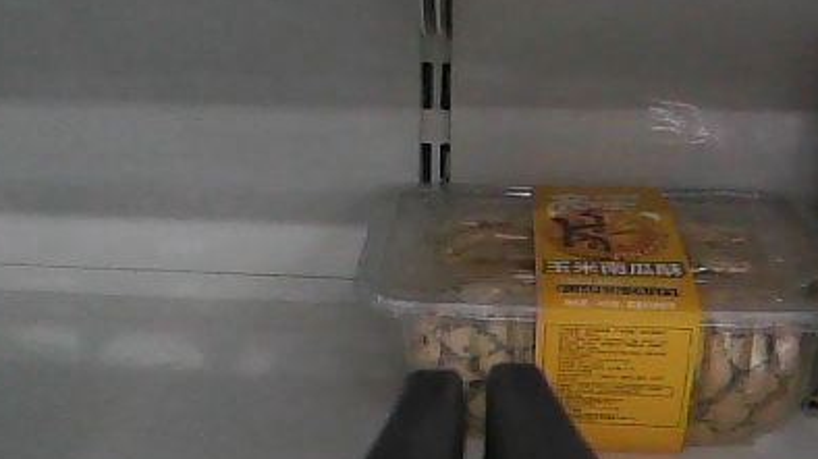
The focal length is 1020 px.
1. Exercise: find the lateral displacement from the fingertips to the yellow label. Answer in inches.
It's 2.7 in right.
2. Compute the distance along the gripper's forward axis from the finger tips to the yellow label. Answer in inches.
Roughly 11.9 in.
